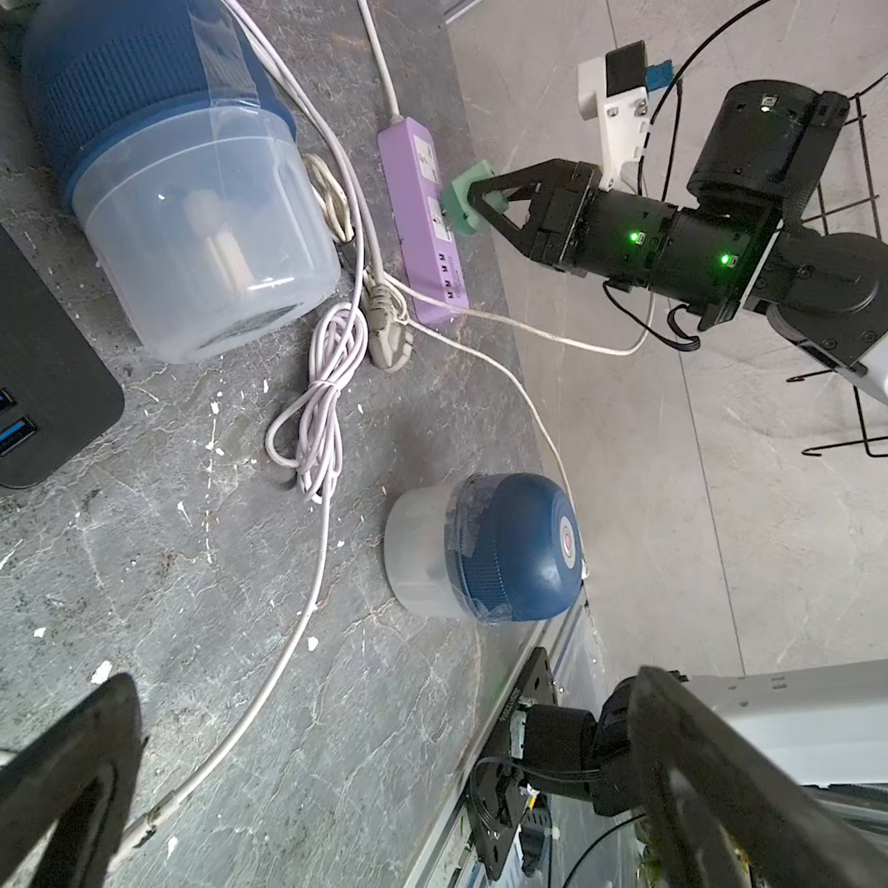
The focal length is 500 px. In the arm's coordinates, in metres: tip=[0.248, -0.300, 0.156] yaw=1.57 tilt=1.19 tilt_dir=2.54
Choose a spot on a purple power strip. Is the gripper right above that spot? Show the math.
Purple power strip: pixel (406, 143)
Going straight down, the gripper lands at: (55, 681)
Error right in the picture ≈ 0.167 m
Error up in the picture ≈ 0.376 m
Picture right, in the arm's axes = (cos(yaw), sin(yaw)) = (cos(1.57), sin(1.57)) = (0.001, 1.000)
Picture up, in the arm's axes = (-sin(yaw), cos(yaw)) = (-1.000, 0.001)
Move = error right × picture right + error up × picture up = 0.167 × (0.001, 1.000) + 0.376 × (-1.000, 0.001) = (-0.376, 0.167) m
Target = tip + move = (0.248, -0.300) + (-0.376, 0.167) = (-0.128, -0.133) m
Length of the move = √((-0.376)² + 0.167²) = 0.411 m
Lined up (within 0.02 m)? 0.411 ≥ 0.02, so no
